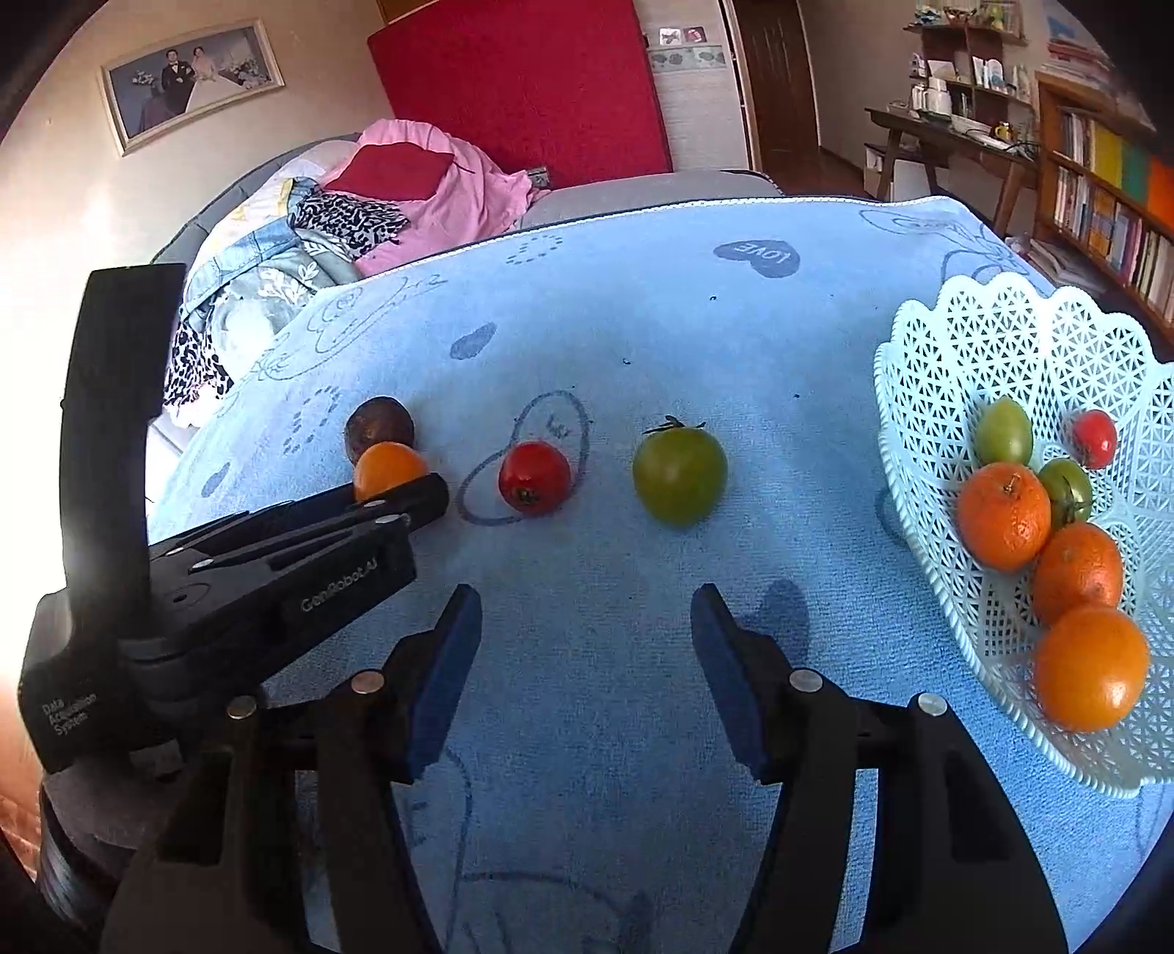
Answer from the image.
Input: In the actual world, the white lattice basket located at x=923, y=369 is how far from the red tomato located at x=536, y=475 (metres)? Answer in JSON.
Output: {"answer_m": 0.163}
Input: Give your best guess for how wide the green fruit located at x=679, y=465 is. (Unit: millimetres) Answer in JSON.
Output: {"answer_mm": 33}
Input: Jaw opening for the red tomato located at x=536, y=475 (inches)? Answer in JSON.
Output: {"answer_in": 1.1}
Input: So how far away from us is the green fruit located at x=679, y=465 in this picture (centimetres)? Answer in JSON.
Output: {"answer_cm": 14.8}
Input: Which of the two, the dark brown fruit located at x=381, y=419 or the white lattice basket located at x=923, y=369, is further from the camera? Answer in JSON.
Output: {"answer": "dark brown fruit"}
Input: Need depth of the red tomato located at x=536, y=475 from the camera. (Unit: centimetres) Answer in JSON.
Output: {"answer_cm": 17.2}
